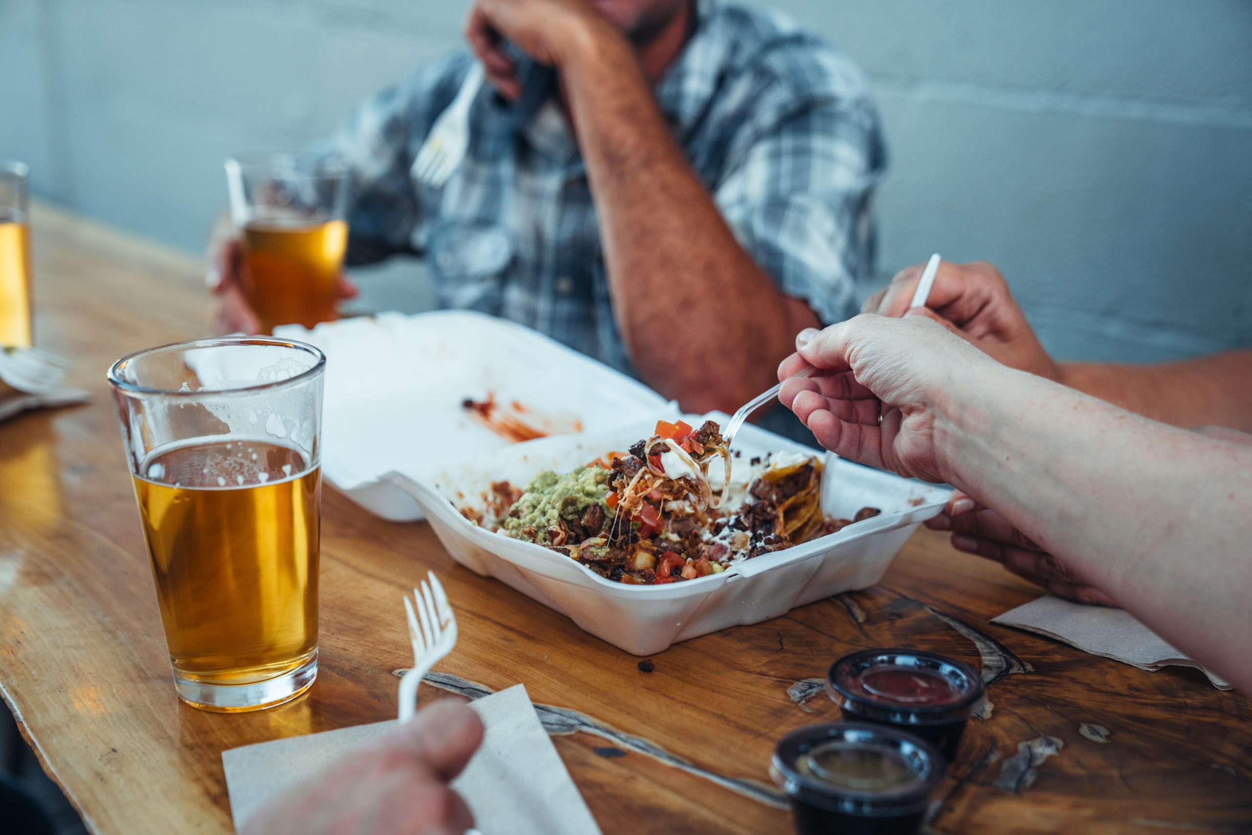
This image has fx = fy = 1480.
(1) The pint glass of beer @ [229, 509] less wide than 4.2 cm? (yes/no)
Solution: no
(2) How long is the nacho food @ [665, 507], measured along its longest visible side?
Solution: 19.3 cm
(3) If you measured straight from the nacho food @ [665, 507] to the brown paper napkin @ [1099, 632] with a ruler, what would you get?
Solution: 21.2 cm
